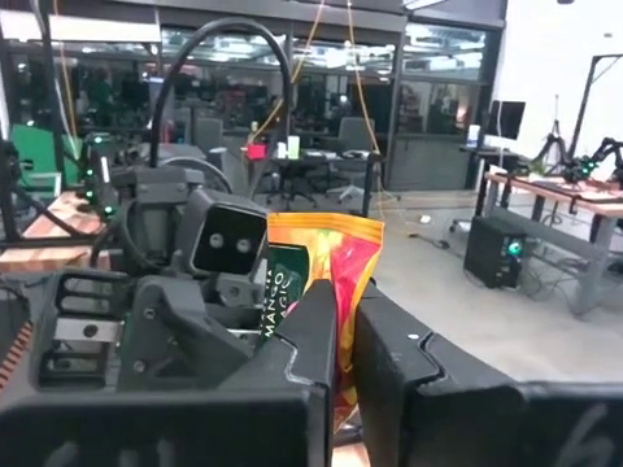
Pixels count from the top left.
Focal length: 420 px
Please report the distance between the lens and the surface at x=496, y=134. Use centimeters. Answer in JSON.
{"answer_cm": 437.8}
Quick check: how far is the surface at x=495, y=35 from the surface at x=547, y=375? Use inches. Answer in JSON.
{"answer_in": 179.1}
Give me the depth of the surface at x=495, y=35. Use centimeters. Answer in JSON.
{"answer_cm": 535.3}
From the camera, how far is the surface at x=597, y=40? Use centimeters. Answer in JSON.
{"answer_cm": 415.6}
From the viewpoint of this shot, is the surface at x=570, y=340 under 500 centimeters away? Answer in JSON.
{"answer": true}
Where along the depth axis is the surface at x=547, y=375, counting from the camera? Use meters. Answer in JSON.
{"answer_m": 2.433}
